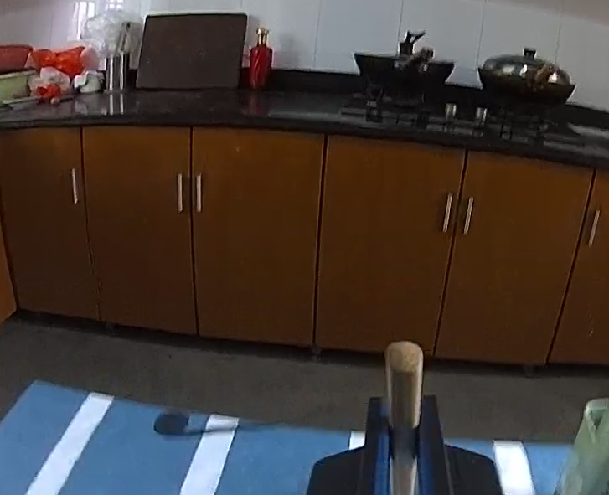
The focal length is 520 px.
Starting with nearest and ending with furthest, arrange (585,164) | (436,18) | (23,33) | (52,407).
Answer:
1. (52,407)
2. (585,164)
3. (436,18)
4. (23,33)

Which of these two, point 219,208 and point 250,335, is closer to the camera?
point 219,208

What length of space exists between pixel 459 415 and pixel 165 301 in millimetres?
963

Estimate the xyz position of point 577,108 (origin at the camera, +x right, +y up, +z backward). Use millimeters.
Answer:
(998, 546, -1689)

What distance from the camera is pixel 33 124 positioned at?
1.444 m

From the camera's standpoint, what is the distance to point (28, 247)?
5.292 feet

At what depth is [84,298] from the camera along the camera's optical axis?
1.648 meters

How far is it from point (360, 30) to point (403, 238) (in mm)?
834

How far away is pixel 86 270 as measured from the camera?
5.255ft

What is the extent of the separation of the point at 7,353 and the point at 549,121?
2.056 m

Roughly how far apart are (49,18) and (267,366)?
1.729m

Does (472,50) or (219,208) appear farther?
(472,50)

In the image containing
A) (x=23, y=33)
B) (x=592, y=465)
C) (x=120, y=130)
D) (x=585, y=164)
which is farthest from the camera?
(x=23, y=33)

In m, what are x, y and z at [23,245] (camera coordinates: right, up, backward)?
(-0.989, 0.024, -1.611)

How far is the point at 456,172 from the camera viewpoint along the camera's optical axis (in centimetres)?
131.7

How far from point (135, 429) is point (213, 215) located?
3.504ft

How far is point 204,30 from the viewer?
5.802 ft

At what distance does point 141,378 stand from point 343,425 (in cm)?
63.2

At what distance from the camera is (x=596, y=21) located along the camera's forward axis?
5.131 feet

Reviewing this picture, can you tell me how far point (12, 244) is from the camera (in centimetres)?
162.2

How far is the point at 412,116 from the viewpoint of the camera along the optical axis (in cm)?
141.6

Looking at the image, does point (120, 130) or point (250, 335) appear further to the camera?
point (250, 335)

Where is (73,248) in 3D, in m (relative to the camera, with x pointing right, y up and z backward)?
(-0.766, 0.009, -1.578)
